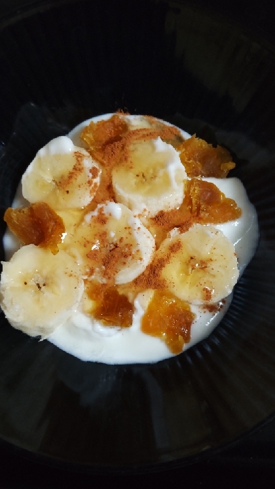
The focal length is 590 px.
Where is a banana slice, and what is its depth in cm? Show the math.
Location: (112, 244)
Edges: (88, 213), (137, 276)
Apparent size = sqrt((137 - 88)**2 + (276 - 213)**2) = 80 px
Physical size ~ 3.0 cm
Depth = focal length * physical size / apparent size = 590 * 3.0 / 80 = 22.1 cm
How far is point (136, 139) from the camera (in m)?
0.236
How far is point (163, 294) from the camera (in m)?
0.224
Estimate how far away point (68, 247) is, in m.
0.224
